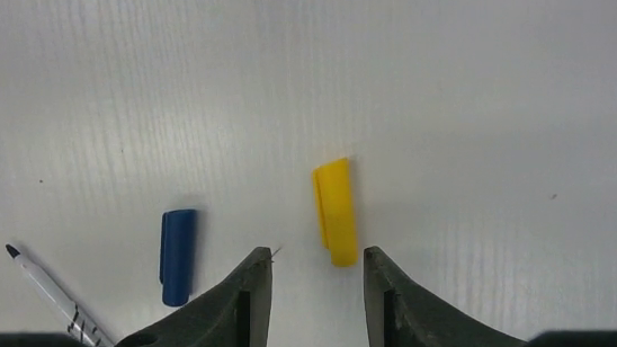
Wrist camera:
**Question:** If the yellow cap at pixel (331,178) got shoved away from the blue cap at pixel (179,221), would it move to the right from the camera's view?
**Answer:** yes

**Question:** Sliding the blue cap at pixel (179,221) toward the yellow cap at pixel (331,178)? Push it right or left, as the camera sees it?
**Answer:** right

